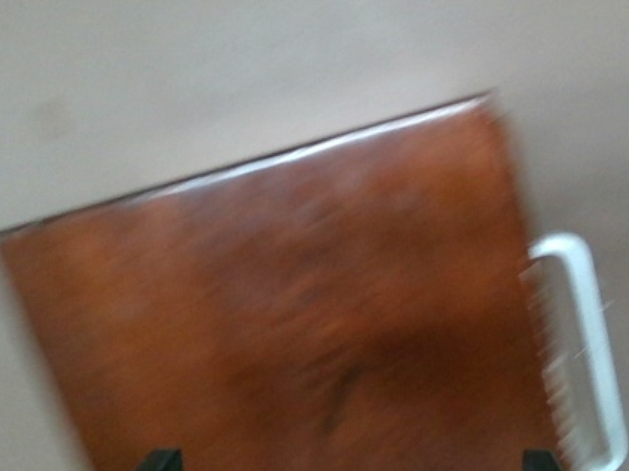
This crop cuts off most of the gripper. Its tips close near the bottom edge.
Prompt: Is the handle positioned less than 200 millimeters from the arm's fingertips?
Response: No

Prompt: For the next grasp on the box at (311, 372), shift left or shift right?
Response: Left

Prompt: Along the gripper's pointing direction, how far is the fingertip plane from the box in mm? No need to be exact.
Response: 131 millimeters

